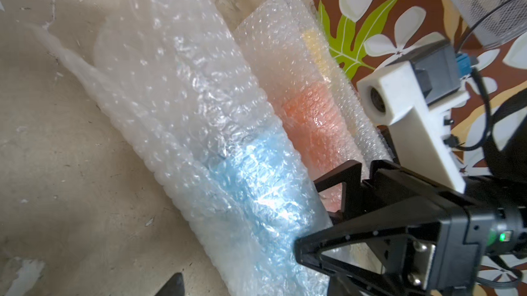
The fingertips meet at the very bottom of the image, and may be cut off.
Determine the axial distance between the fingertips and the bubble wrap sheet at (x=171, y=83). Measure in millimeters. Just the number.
53
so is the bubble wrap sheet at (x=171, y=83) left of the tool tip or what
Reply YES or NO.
YES.
